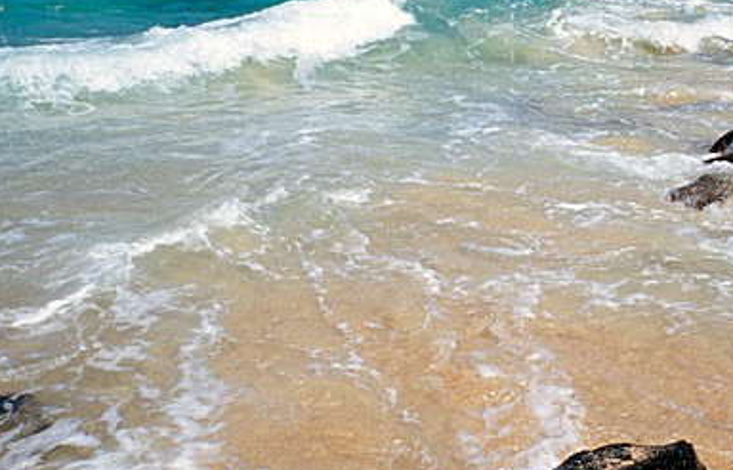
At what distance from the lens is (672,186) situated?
281 inches

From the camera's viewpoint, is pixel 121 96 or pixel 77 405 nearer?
pixel 77 405

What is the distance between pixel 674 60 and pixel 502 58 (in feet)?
10.1

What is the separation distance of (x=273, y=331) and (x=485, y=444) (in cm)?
166

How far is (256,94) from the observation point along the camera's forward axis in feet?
40.2

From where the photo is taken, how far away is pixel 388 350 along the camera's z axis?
4745 millimetres

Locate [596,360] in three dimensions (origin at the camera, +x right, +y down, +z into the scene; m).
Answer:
(1.18, 0.64, 4.42)

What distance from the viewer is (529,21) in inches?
703

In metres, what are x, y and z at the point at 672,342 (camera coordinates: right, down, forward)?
(1.62, 0.58, 4.50)

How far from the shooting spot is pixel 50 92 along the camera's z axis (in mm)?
12043

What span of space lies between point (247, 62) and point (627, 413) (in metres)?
11.1

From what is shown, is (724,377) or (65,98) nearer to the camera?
(724,377)

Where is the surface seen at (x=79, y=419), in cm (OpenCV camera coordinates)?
(-130, 84, 436)

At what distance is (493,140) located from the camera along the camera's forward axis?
29.5 ft

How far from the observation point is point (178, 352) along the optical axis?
4919 millimetres

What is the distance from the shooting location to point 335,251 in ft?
20.3

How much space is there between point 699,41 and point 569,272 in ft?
42.0

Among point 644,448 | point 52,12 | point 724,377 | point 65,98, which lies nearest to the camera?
point 644,448

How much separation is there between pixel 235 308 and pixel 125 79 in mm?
8190

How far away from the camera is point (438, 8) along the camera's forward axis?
19.8 m

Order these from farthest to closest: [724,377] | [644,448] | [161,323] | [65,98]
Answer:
[65,98], [161,323], [724,377], [644,448]

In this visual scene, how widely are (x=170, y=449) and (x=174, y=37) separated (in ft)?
40.5

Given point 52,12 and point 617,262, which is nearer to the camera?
point 617,262
